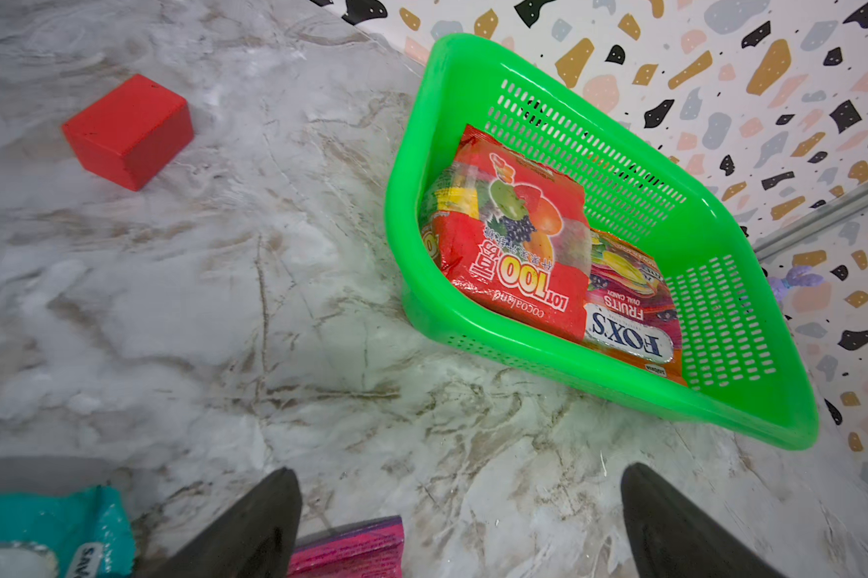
Needed: the hand-frame displacement taking the fingertips to the small red block. In cm, please. Roughly is fine.
=> Left 18 cm, up 8 cm, forward 14 cm
